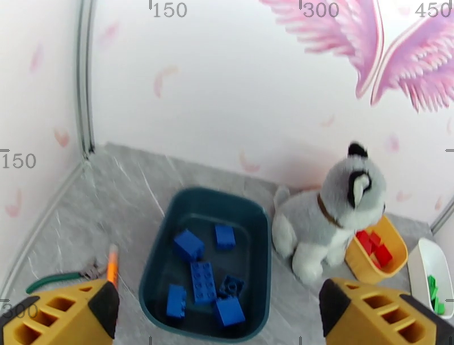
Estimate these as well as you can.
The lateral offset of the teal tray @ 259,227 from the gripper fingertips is 7 centimeters to the right.
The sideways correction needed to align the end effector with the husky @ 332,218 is 17 centimeters to the right.
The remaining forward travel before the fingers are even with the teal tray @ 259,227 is 26 centimeters.
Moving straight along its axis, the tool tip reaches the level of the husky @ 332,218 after 20 centimeters.
